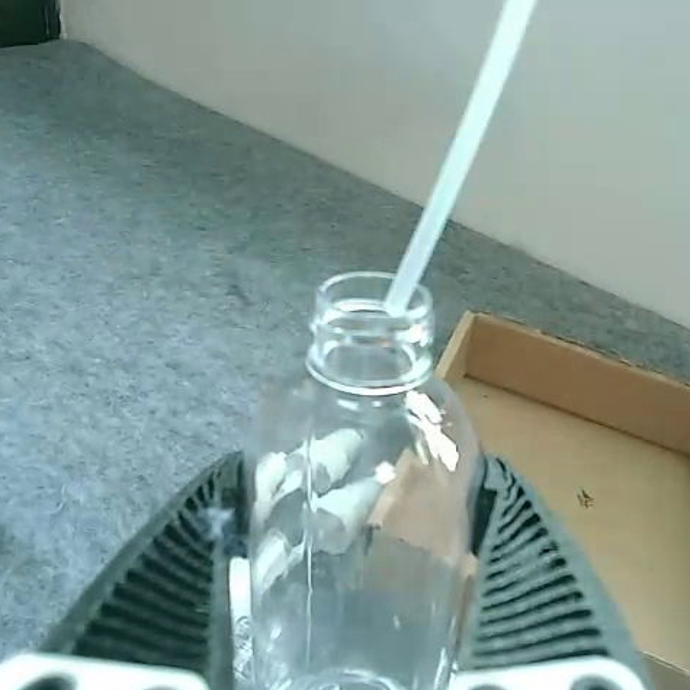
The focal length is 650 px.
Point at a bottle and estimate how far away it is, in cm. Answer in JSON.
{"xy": [365, 449], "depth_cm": 10.9}
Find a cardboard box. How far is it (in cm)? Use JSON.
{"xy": [661, 471], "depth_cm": 32.8}
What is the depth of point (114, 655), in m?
0.077
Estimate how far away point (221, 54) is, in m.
0.563
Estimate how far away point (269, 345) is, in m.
0.353
